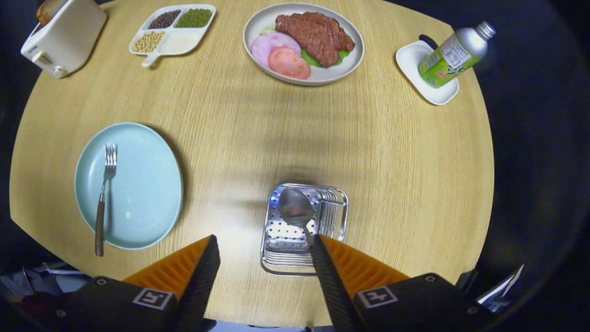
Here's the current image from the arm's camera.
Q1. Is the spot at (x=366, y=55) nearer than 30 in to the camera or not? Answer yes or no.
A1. Yes.

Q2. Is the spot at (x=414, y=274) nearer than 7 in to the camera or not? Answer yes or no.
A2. No.

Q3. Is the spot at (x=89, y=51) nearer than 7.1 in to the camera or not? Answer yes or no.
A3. No.

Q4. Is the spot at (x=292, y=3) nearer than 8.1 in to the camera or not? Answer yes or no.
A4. No.

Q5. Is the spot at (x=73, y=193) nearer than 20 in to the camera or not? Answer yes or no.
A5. Yes.

